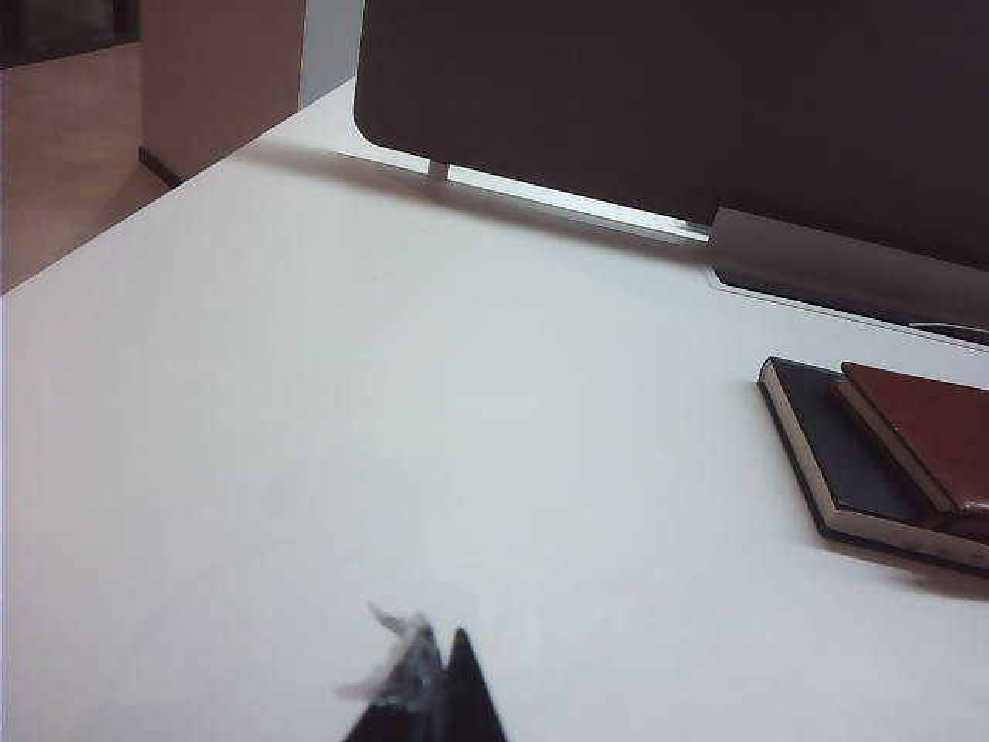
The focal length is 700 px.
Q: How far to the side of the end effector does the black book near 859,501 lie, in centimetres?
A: Right by 20.0 centimetres
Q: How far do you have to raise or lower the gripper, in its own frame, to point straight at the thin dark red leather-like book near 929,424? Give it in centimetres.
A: Down by 16.0 centimetres
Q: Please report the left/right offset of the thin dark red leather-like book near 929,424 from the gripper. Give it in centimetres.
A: Right by 26.7 centimetres
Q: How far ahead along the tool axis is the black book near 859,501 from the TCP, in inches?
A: 9.5 inches
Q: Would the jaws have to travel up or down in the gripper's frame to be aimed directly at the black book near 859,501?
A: Down
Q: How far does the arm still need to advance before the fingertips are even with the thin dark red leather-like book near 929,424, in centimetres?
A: 30.5 centimetres
